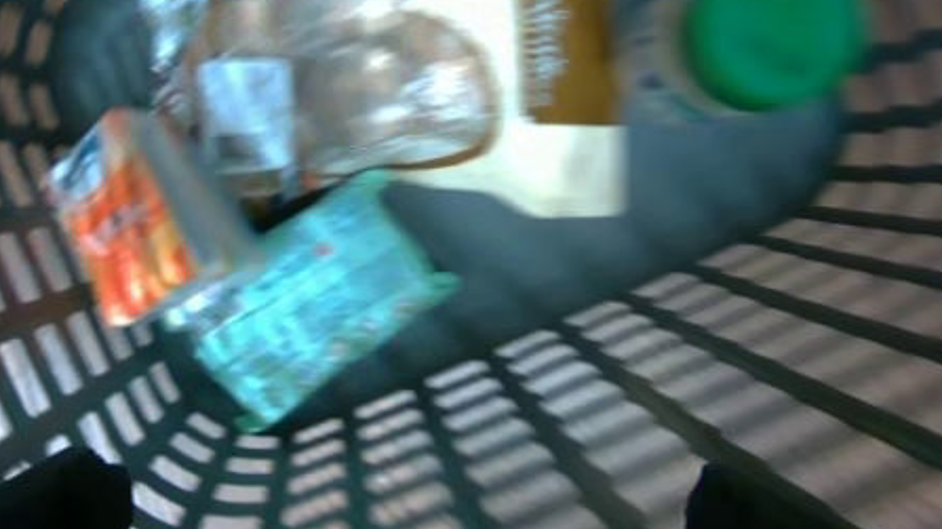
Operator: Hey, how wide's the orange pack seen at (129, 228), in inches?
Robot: Probably around 2.3 in.
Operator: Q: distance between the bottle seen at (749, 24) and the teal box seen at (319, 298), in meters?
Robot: The distance is about 0.213 m.
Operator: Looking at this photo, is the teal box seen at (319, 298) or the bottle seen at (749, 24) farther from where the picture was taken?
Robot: That's the teal box.
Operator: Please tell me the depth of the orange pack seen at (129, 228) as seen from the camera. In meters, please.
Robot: Depth: 0.262 m.
